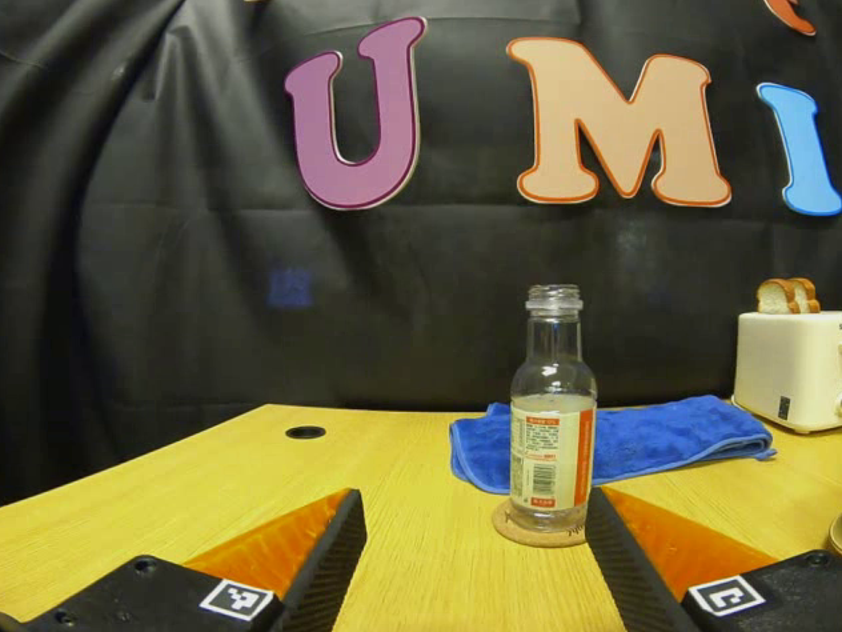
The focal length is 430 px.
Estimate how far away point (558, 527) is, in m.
0.263
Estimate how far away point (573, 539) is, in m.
0.252
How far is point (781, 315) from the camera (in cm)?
44.9
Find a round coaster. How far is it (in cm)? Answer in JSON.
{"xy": [542, 539], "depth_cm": 25.6}
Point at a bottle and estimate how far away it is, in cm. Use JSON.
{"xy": [554, 388], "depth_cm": 25.6}
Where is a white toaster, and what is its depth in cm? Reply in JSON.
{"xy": [802, 352], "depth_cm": 38.5}
